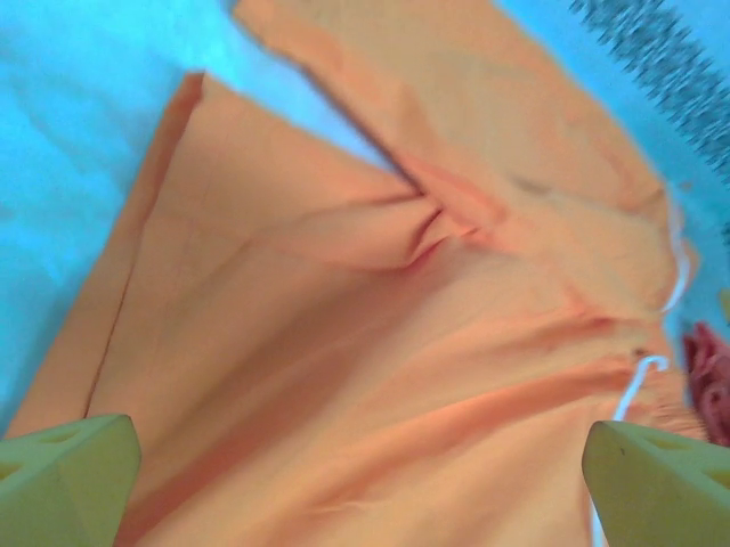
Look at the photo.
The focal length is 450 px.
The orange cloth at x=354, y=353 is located 14.4 centimetres from the end effector's fingertips.
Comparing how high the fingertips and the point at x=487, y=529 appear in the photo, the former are higher.
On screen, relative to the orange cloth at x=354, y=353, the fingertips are lower.
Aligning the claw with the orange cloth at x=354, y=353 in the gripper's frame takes 0.4 centimetres left and 6.9 centimetres down.
